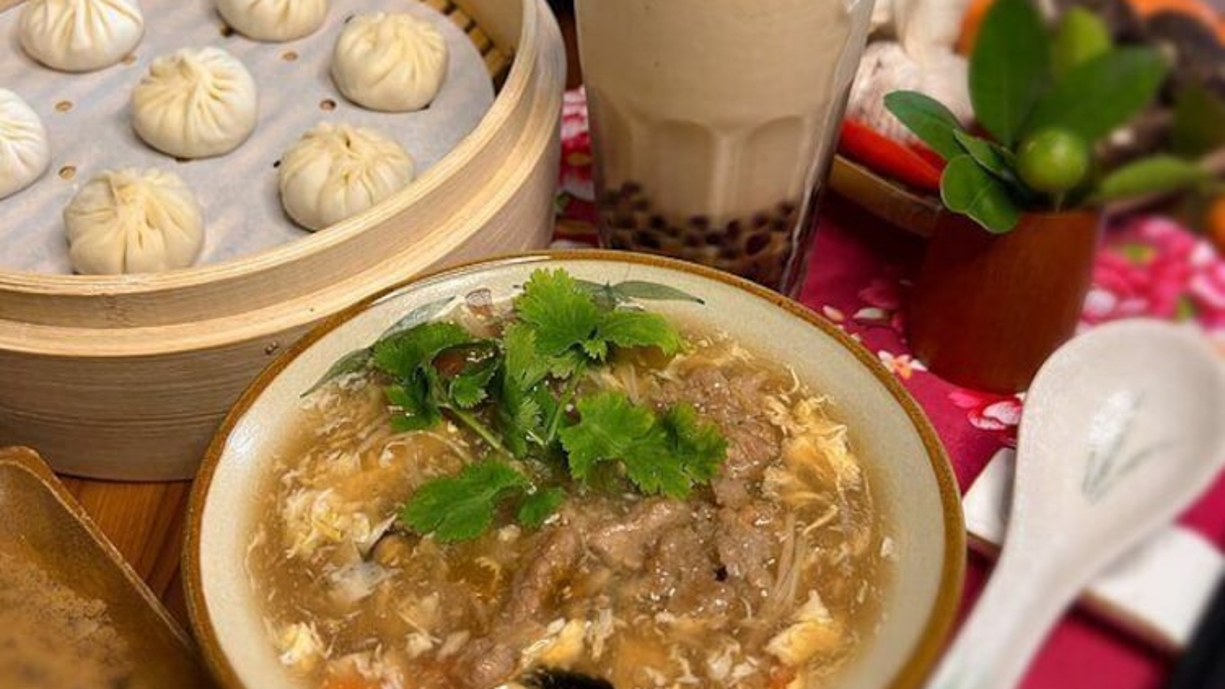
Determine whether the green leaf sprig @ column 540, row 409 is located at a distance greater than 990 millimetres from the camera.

no

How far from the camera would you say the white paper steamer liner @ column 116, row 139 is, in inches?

Close to 21.7 inches.

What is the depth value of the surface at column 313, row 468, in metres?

Depth: 0.415 metres.

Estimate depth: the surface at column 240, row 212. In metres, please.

The camera is 0.526 metres from the surface at column 240, row 212.

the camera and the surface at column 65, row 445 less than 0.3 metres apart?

no

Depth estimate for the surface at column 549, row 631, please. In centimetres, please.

Depth: 38.1 centimetres.

